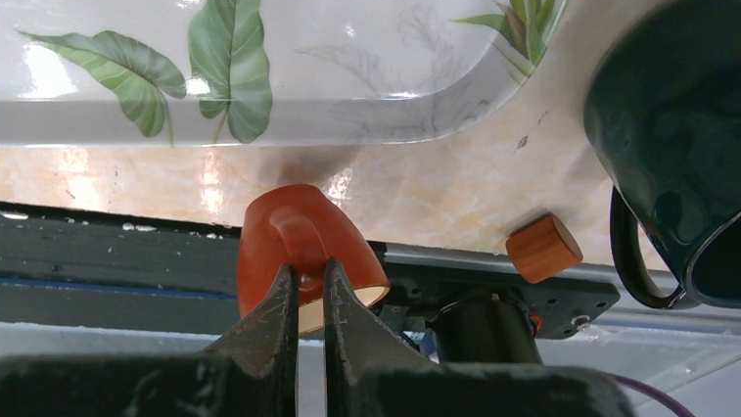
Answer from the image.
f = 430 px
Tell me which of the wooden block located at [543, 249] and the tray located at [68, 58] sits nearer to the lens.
the tray

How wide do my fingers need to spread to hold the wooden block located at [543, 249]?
0.034 metres

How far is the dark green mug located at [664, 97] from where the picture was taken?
0.143 metres

